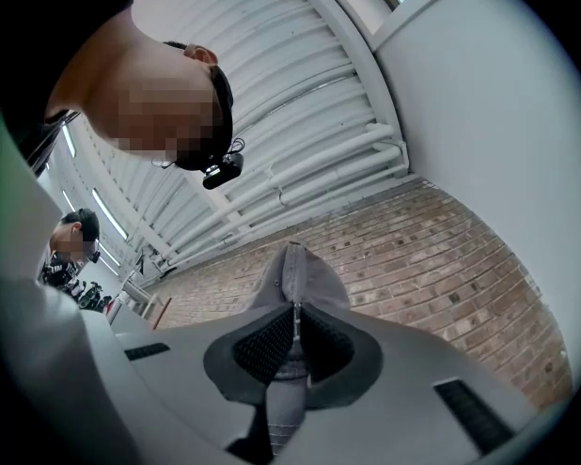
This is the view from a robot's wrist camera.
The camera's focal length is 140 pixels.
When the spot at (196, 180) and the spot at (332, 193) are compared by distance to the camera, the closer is the spot at (332, 193).
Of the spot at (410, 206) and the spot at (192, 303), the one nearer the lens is the spot at (410, 206).
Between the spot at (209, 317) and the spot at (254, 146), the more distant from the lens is the spot at (254, 146).
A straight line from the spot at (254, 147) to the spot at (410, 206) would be 143.5 centimeters long.
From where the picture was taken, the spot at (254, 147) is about 126.2 centimeters away.
